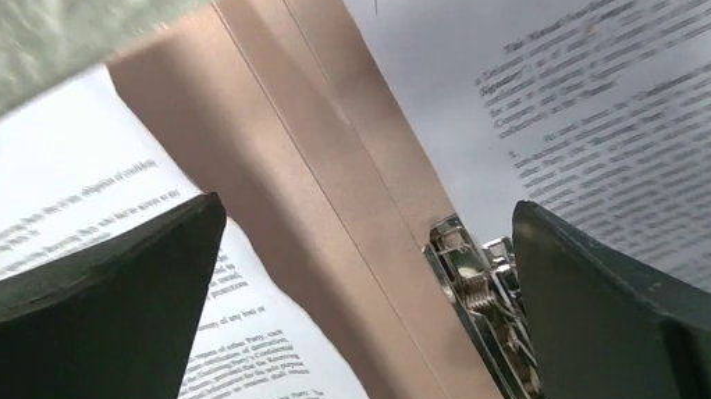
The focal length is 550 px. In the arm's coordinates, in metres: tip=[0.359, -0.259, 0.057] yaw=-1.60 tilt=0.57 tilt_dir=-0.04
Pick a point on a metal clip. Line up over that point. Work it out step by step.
Metal clip: at (476, 275)
Where the gripper would land: (370, 156)
Offset right in the image ≈ 0.039 m
Offset up in the image ≈ -0.047 m
Image right, in the arm's axes = (cos(yaw), sin(yaw)) = (cos(-1.60), sin(-1.60)) = (-0.029, -1.000)
Image up, in the arm's axes = (-sin(yaw), cos(yaw)) = (1.000, -0.029)
Move = offset right * image right + offset up * image up = 0.039 * (-0.029, -1.000) + (-0.047) * (1.000, -0.029) = (-0.048, -0.038) m
New position = tip + move = (0.359, -0.259) + (-0.048, -0.038) = (0.311, -0.297) m
Length of the move = sqrt((-0.048)^2 + (-0.038)^2) = 0.061 m
Lined up already (within 0.02 m)? 0.061 >= 0.02, so no
